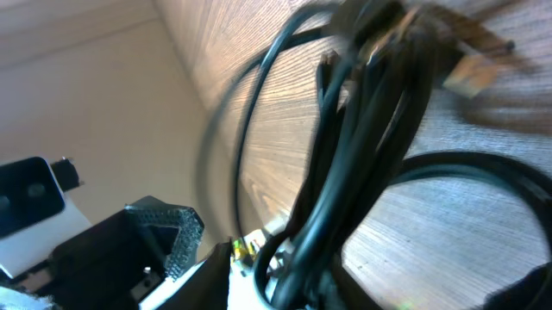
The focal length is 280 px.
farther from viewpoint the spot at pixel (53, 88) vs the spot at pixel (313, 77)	spot at pixel (53, 88)
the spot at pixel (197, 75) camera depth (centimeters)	64.4
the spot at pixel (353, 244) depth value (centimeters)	31.9
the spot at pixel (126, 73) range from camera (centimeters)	70.9
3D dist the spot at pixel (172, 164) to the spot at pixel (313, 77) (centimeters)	64.3
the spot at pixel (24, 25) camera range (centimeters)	62.7
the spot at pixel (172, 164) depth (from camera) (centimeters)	77.7
